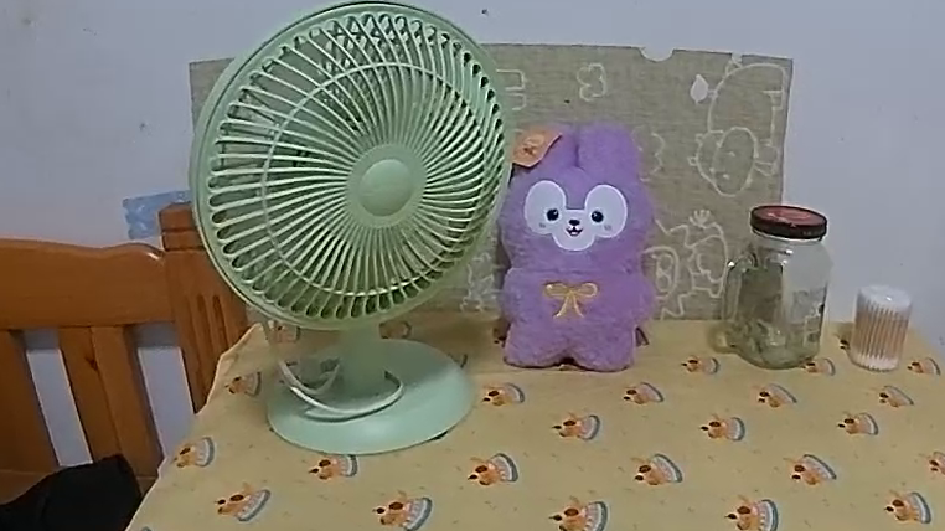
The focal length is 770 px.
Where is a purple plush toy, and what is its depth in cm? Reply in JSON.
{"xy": [577, 295], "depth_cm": 65.7}
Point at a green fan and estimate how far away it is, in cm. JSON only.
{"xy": [350, 166], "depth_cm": 43.4}
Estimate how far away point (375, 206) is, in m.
0.45
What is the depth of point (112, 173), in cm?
69.7
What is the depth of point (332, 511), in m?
0.50
